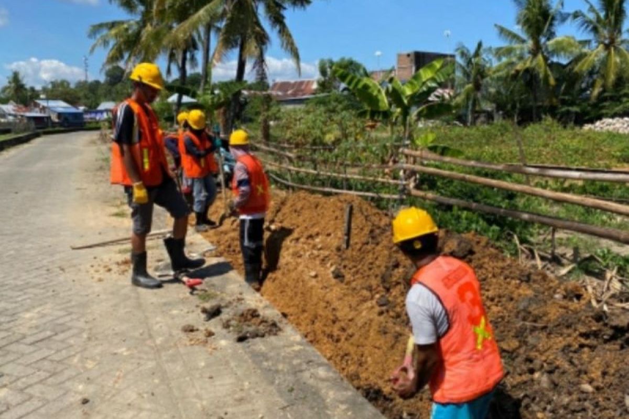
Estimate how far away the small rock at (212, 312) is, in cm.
464.1
